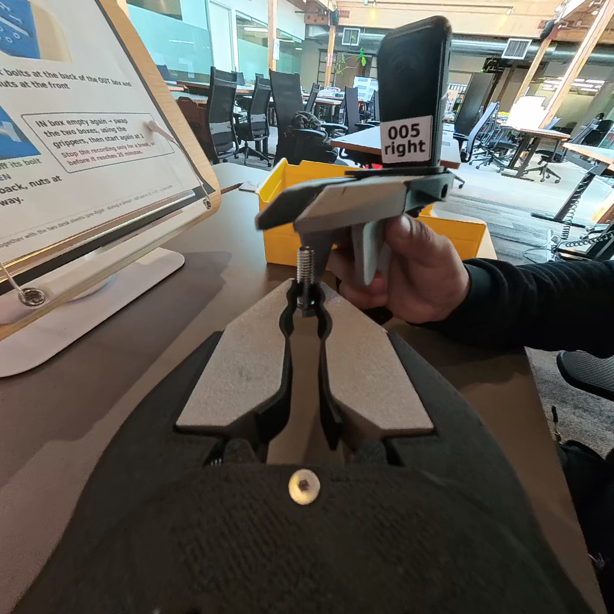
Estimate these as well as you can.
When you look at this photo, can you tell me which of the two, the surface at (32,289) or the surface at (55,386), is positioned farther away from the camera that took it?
The surface at (55,386)
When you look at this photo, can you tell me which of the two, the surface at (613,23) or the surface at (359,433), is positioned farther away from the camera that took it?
The surface at (613,23)
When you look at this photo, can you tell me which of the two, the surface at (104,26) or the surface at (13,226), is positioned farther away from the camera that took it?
The surface at (104,26)
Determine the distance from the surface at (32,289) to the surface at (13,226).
5 cm
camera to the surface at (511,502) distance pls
5 cm
